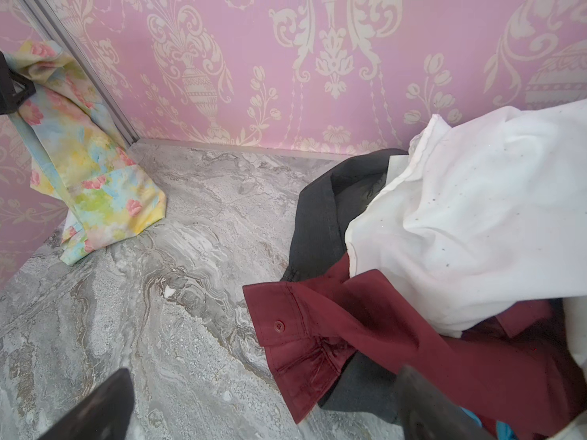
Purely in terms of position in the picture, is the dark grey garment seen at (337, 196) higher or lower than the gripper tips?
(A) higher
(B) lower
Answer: (A) higher
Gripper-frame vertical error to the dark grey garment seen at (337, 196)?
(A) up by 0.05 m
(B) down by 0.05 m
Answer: (B) down by 0.05 m
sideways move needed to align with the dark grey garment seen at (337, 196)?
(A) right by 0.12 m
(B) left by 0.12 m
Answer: (A) right by 0.12 m
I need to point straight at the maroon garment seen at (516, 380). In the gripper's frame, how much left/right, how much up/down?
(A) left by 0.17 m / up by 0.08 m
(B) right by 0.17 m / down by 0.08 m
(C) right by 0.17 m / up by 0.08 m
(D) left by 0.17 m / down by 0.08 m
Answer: (B) right by 0.17 m / down by 0.08 m
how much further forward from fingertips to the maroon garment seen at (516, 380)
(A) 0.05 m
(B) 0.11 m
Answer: (A) 0.05 m
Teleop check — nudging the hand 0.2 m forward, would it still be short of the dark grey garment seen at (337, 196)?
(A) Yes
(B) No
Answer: (A) Yes
